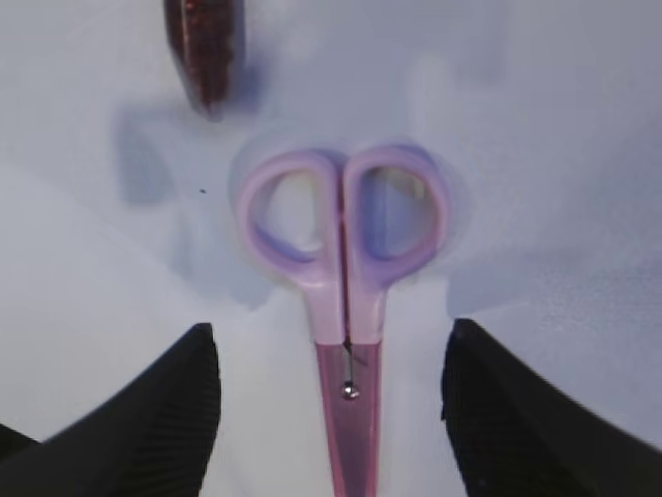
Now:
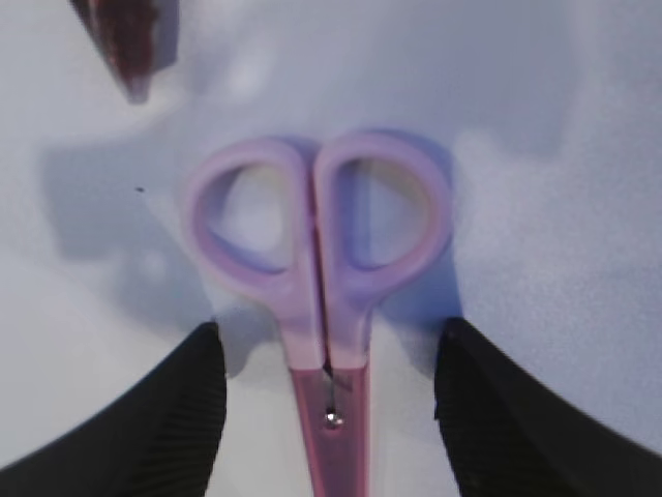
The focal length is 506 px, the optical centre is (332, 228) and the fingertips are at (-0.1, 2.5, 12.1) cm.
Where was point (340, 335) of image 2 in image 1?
[359, 314]
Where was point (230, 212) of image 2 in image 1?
[273, 211]
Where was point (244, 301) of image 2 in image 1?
[280, 286]
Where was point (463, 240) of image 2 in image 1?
[463, 238]
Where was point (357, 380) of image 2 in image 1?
[372, 355]
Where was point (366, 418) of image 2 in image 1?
[379, 391]
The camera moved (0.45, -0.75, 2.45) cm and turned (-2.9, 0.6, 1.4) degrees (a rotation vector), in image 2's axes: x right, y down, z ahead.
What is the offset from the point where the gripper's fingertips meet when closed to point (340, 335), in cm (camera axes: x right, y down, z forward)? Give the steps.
Match in image 1: (359, 314)
Lens distortion: small
With the camera's turn undone = (359, 314) rotated by (2.9, -0.6, -1.4) degrees = (355, 287)
Disparity in y = 287 - 335 = -48 px
Pixels from centre = 287 - 228 = 59 px
Depth = (focal length · move down - pixels from centre · move ahead) / disparity = (506 · (-0.75) - 59 · 2.45) / (-48) = (-379.5 - 144.55) / (-48) = -524.05 / (-48) = 10.9 cm
Right of the camera = (x - centre x) · depth / focal length = (340 - 332) · 10.9 / 506 = 0.2 cm
Down from the camera = (y - centre y) · depth / focal length = (335 - 228) · 10.9 / 506 = 2.3 cm
From the fingertips = (right, down, depth) - fingertips = (0.2, 2.3, 10.9) - (-0.1, 2.5, 12.1) = (0.3, -0.2, -1.2) cm
Between the fingers? yes
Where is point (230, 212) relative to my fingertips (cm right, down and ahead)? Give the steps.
Match in image 1: (273, 211)
Lens distortion: small
With the camera's turn undone = (273, 211) rotated by (2.9, -0.6, -1.4) degrees = (267, 187)
Disparity in x = 267 - 230 = 37 px
Pixels from centre = 267 - 332 = -65 px
Depth = (focal length · move right - pixels from centre · move ahead) / disparity = (506 · 0.45 - (-65) · 2.45) / 37 = (227.7 - (-159.25)) / 37 = 386.95 / 37 = 10.5 cm
Right of the camera = (x - centre x) · depth / focal length = (230 - 332) · 10.5 / 506 = -2.1 cm
Down from the camera = (y - centre y) · depth / focal length = (212 - 228) · 10.5 / 506 = -0.3 cm
From the fingertips = (right, down, depth) - fingertips = (-2.1, -0.3, 10.5) - (-0.1, 2.5, 12.1) = (-2.0, -2.8, -1.6) cm
Between the fingers? no
